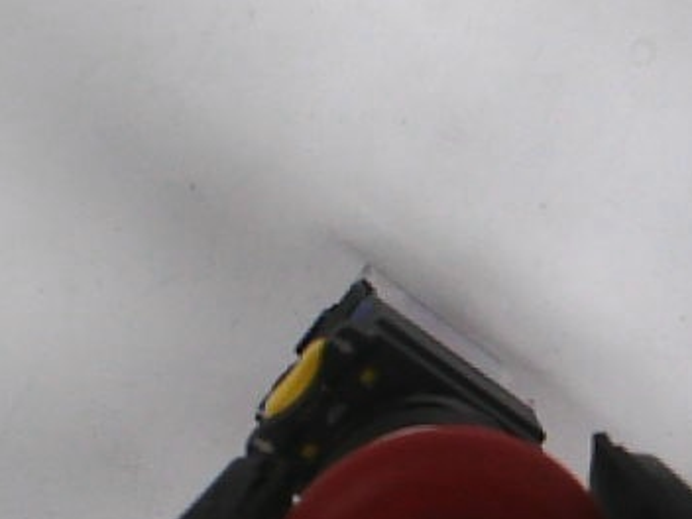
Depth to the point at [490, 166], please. 196 mm.
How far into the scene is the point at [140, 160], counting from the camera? 191 mm.
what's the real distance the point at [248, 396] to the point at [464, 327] 47 mm.
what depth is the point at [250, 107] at 190 mm.
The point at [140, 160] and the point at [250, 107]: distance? 23 mm.
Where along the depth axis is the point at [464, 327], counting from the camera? 201 mm.
